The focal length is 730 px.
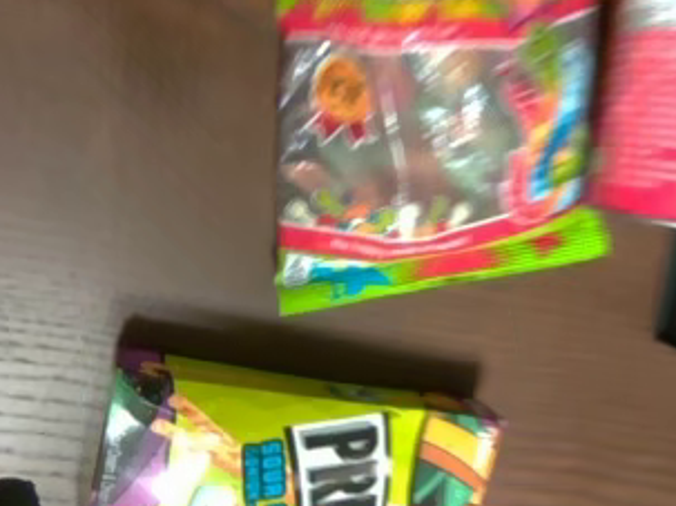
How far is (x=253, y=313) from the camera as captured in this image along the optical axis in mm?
272

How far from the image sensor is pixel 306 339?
280mm

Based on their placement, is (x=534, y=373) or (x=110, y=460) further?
(x=534, y=373)

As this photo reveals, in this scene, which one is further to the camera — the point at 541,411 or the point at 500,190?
the point at 541,411

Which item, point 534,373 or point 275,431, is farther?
point 534,373

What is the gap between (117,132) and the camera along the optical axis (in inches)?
9.71

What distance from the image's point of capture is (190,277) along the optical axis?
0.864 feet

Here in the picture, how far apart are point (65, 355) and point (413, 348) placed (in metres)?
0.131

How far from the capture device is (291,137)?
0.254m

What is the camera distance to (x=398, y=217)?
0.258 meters

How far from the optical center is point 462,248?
0.269 m

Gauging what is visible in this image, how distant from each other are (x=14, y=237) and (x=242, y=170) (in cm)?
7.9

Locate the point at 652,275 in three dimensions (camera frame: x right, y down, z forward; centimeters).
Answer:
(14.0, 1.0, 31.5)

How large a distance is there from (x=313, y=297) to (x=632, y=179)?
12.3 centimetres

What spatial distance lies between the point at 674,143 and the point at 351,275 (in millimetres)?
122

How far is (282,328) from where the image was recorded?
27.6cm

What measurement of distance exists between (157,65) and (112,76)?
0.049 ft

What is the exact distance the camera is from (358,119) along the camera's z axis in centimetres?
24.7

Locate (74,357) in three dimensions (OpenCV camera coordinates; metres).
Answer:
(-0.093, 0.037, 0.259)

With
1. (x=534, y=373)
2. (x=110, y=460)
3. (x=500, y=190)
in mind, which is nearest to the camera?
(x=110, y=460)

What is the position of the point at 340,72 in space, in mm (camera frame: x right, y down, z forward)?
(1, -60, 242)

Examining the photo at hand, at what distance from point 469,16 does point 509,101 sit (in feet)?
0.107

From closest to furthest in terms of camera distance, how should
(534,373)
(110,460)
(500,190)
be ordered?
(110,460), (500,190), (534,373)
